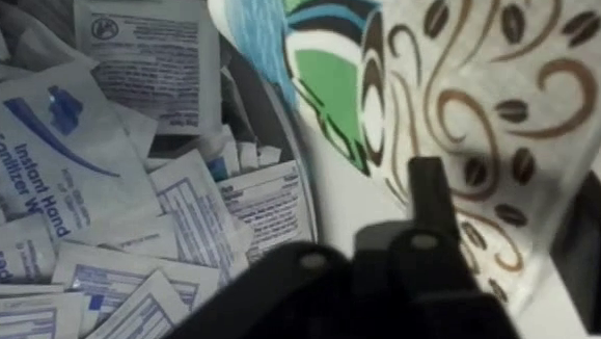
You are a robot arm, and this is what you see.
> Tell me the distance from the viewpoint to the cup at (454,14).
That's 15.7 centimetres.
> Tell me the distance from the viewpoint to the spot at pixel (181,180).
That's 26.1 centimetres.
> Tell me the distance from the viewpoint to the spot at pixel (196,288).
That's 26.4 centimetres.
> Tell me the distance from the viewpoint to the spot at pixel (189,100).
That's 27.3 centimetres.
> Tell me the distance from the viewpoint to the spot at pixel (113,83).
That's 26.7 centimetres.
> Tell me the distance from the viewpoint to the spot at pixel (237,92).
That's 28.7 centimetres.
